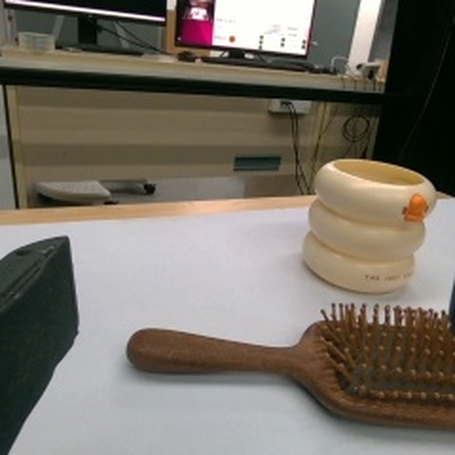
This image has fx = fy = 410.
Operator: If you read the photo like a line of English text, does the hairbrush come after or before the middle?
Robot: after
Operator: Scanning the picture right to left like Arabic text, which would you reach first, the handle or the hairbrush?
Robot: the hairbrush
